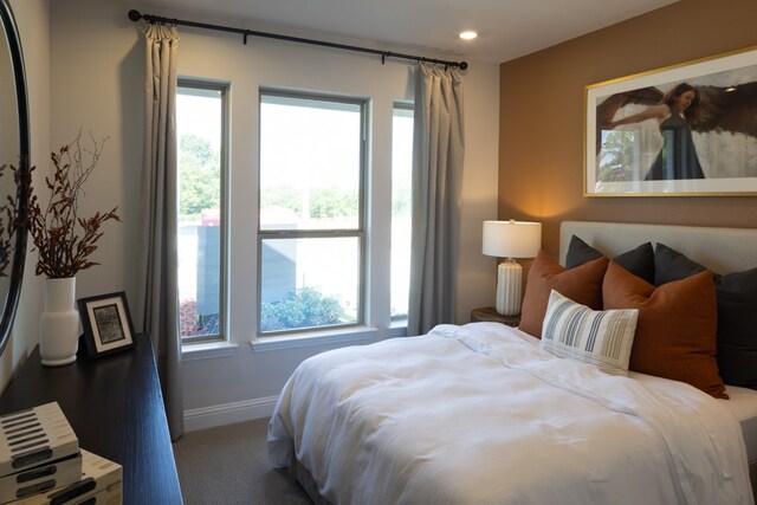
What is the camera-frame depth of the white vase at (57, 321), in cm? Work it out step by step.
Edge pixels: (59, 278), (59, 365)
True span across the view ~ 33.9 cm
Apparent span = 365 - 278 = 87 px
Focal length ~ 500 px
Distance = focal length * true span / apparent span = 500 * 33.9 / 87 = 194.8 cm
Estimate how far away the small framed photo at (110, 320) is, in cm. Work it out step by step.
Edge pixels: (100, 294), (112, 354)
True span across the view ~ 26.4 cm
Apparent span = sqrt((112 - 100)**2 + (354 - 294)**2) = 61 px
Distance = focal length * true span / apparent span = 500 * 26.4 / 61 = 216.4 cm
